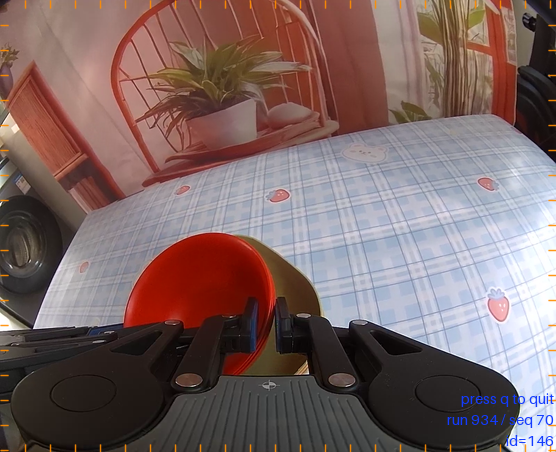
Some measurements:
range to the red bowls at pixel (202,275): 19 centimeters
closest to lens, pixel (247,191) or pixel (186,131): Pixel (247,191)
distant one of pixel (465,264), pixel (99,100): Pixel (99,100)
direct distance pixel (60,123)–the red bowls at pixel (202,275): 58 centimeters
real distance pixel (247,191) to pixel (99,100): 40 centimeters
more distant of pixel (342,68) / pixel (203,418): Pixel (342,68)
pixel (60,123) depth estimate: 42 centimeters
